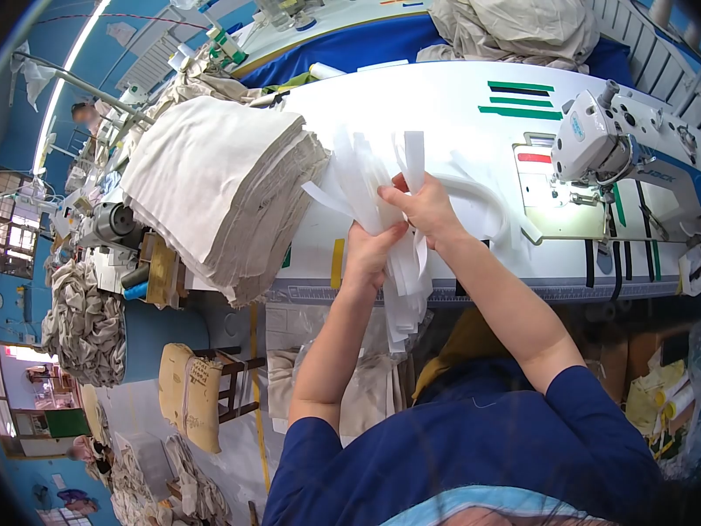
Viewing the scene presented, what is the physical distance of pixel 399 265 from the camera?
36.6 cm

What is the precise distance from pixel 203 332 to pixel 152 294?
3.116ft

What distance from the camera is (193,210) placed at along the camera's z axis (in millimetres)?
353

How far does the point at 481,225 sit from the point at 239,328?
4.327 ft

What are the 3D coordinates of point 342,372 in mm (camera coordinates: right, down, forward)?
(-13, 156, 365)

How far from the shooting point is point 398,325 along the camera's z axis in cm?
39.7

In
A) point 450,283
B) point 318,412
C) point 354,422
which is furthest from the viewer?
point 354,422

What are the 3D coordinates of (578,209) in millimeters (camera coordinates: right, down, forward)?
(389, -95, 332)

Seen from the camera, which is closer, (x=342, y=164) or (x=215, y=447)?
(x=342, y=164)

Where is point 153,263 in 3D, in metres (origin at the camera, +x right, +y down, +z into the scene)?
(-0.482, -0.002, 0.532)

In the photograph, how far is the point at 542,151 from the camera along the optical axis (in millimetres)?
370

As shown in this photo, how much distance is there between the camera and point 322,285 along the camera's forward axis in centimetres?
46.5

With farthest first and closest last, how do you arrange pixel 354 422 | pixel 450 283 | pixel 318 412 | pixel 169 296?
1. pixel 354 422
2. pixel 169 296
3. pixel 450 283
4. pixel 318 412

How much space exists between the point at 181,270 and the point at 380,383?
0.597 metres

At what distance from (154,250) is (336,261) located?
46.5 centimetres

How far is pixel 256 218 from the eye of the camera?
0.360 metres

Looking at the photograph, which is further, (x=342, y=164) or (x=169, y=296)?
(x=169, y=296)

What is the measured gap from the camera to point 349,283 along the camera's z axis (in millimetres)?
354

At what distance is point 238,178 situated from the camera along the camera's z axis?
1.077ft

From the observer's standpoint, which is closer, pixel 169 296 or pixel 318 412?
pixel 318 412

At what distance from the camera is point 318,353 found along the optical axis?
358 mm

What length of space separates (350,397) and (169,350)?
73.8cm

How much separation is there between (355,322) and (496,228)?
26.0cm
